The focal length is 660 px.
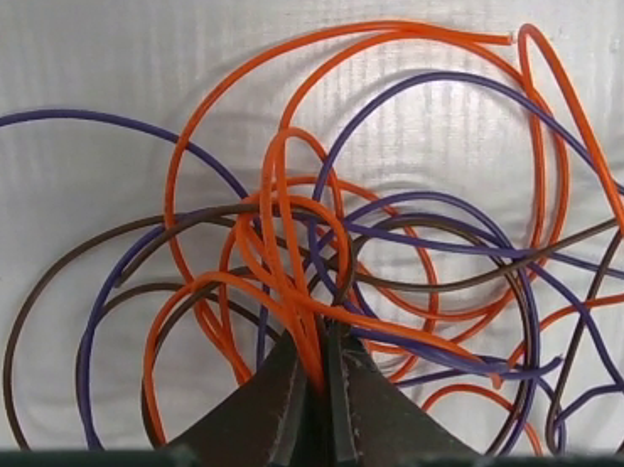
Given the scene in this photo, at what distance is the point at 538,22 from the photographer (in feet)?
0.513

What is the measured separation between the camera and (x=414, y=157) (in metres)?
0.160

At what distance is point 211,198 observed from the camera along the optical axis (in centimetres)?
15.5

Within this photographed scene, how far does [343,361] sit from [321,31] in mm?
76

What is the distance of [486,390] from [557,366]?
21 mm

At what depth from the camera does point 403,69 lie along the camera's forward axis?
15.5 centimetres

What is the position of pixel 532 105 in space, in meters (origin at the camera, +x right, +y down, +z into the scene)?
(0.052, -0.030, 0.157)

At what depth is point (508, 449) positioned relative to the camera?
0.177 meters

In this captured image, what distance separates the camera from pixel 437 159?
161 millimetres

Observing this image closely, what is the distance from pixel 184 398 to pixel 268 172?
64 millimetres

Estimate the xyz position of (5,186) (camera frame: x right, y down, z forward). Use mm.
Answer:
(-70, -10, 149)

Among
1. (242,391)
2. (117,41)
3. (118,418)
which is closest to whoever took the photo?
(242,391)

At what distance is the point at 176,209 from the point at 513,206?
0.274 ft

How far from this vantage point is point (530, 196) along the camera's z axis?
167 millimetres

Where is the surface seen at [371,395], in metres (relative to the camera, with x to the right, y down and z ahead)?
(0.008, 0.024, 0.097)

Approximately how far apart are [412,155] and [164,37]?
0.063 m

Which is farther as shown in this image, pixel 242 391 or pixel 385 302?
pixel 385 302

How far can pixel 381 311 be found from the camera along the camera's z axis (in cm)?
16.7

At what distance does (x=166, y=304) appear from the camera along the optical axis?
0.514 ft

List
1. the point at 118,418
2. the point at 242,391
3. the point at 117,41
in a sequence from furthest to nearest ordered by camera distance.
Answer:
the point at 118,418 → the point at 117,41 → the point at 242,391

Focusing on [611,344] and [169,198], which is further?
[611,344]

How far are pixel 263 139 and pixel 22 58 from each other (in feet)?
0.179

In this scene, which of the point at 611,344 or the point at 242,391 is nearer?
the point at 242,391
